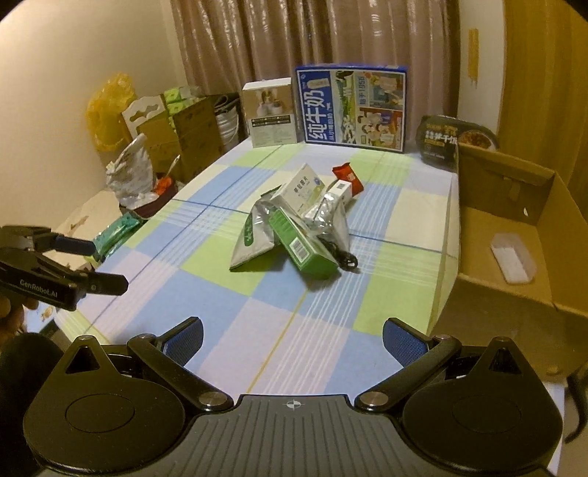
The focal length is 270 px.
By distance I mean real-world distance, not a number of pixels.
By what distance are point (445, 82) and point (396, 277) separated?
1312mm

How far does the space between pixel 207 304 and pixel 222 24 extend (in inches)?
69.43

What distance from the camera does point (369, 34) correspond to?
1067 mm

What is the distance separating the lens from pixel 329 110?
24.61 inches

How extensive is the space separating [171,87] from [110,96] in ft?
1.922

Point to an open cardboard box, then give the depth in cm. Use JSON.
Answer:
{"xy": [514, 234], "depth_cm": 37.5}

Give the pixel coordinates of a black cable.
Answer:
(341,257)

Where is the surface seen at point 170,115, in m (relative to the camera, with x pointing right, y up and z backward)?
(-0.587, 0.668, -1.117)

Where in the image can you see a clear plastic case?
(513, 262)

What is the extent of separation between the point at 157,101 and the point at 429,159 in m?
1.518

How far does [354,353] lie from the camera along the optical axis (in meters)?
0.293

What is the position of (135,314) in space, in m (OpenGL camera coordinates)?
(-0.245, -0.095, -0.372)

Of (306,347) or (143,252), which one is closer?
(306,347)

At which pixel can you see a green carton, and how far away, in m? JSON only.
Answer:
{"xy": [303, 244], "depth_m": 0.361}

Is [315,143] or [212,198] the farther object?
[315,143]

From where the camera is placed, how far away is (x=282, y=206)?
0.431 meters

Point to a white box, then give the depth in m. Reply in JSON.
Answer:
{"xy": [304, 187], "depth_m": 0.461}

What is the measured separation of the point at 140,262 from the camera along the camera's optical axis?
456mm

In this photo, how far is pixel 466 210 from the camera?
439 mm

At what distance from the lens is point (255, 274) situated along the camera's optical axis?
40.1 centimetres

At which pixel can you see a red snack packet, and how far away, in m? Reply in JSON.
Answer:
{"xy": [347, 176], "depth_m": 0.501}

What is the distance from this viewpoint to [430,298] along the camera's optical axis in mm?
328

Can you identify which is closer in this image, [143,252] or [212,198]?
[143,252]
